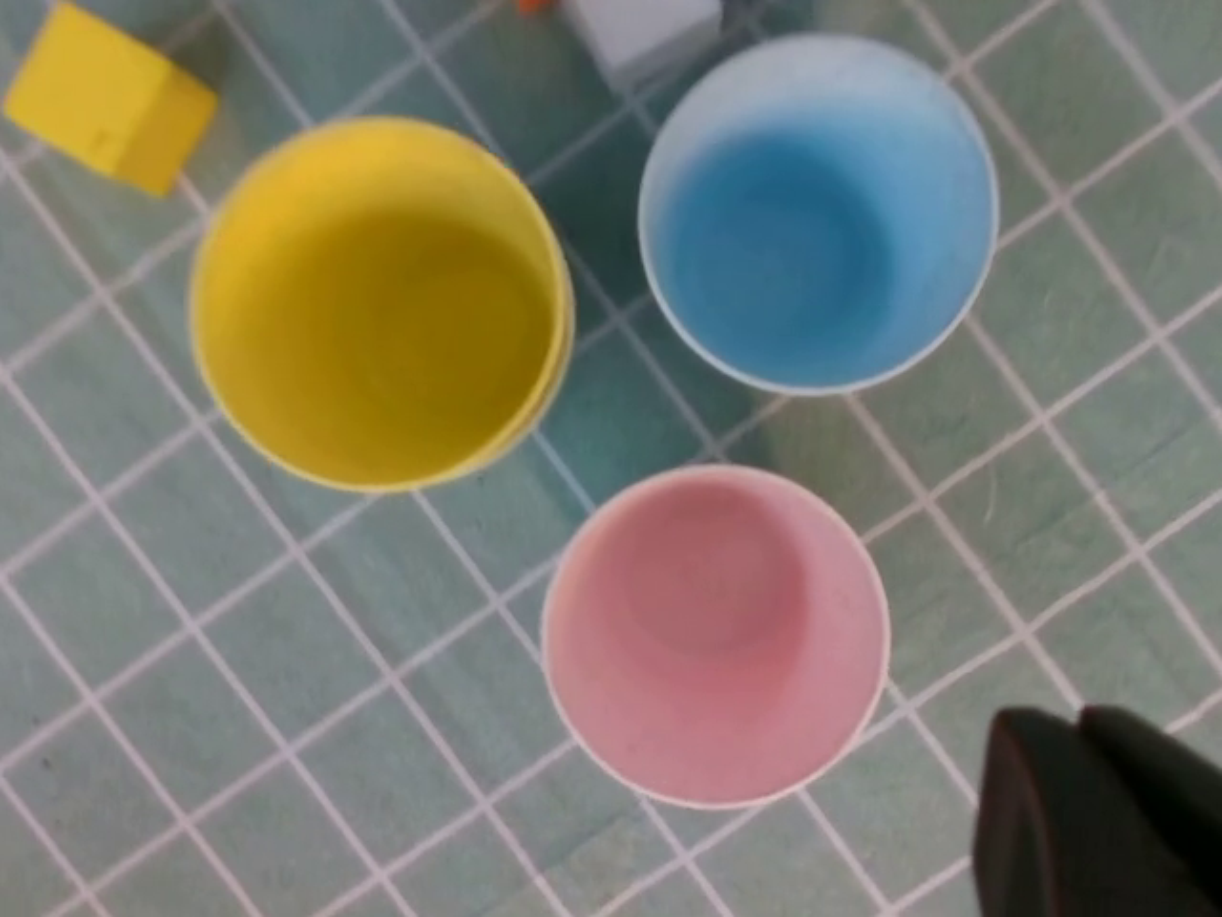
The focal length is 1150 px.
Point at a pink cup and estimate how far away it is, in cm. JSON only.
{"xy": [716, 633], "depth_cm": 32.2}
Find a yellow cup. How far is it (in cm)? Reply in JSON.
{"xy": [384, 298], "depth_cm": 31.2}
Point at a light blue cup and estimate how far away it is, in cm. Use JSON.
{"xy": [820, 213], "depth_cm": 31.4}
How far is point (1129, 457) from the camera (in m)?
0.317
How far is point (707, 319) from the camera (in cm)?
31.8
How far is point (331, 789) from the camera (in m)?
0.337
